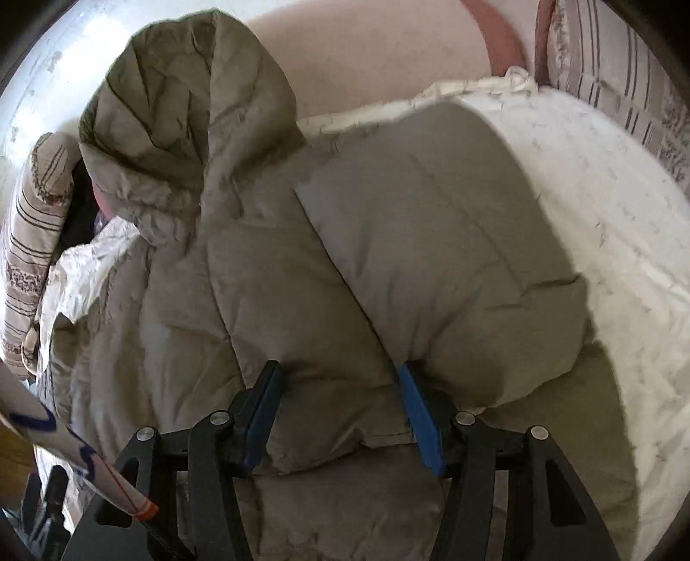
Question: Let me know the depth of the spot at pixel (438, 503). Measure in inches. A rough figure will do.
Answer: approx. 3 in

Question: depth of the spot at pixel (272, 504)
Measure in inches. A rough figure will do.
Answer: approx. 4 in

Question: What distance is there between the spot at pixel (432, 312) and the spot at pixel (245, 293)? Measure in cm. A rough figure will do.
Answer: approx. 10 cm

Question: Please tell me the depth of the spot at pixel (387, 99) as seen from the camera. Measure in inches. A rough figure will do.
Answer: approx. 11 in

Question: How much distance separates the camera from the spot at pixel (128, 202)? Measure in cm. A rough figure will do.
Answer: approx. 24 cm

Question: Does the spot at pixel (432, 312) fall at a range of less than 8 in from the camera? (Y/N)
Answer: Y

